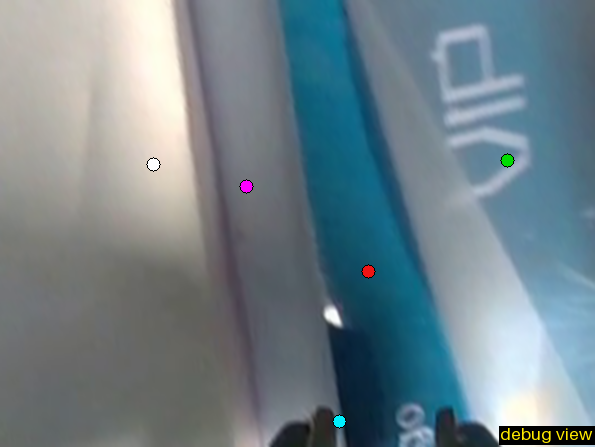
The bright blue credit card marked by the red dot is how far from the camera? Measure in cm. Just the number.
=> 9.8
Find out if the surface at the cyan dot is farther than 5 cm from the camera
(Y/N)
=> Y
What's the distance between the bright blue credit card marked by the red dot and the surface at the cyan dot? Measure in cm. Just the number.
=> 1.9
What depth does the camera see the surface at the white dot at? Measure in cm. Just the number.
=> 9.0
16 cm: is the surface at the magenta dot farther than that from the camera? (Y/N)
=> N
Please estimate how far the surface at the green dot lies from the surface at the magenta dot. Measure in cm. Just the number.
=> 3.2
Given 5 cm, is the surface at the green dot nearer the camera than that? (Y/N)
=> N
